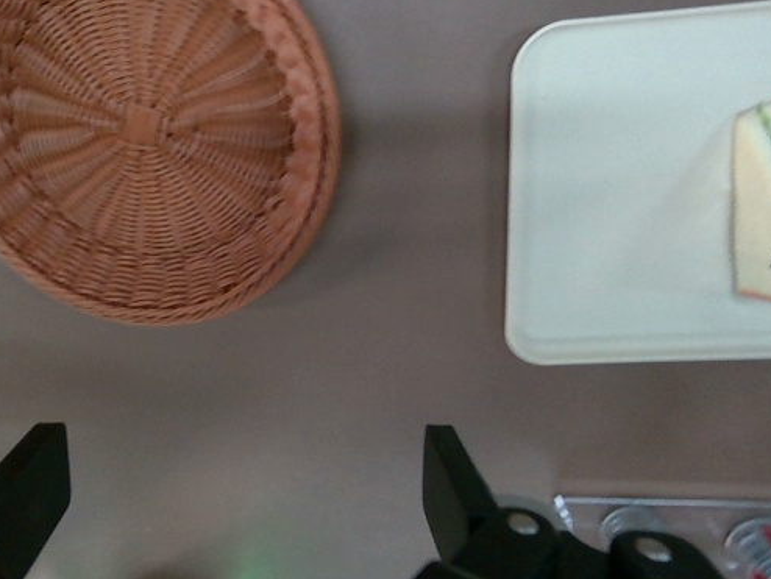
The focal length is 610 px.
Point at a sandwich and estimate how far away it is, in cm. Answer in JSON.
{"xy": [762, 209], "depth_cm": 43.0}
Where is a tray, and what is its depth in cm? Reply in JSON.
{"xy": [603, 169], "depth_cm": 44.2}
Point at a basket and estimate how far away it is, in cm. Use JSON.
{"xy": [128, 113], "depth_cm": 45.1}
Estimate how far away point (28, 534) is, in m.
0.13
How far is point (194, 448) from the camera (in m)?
0.58
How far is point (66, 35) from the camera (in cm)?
43.6
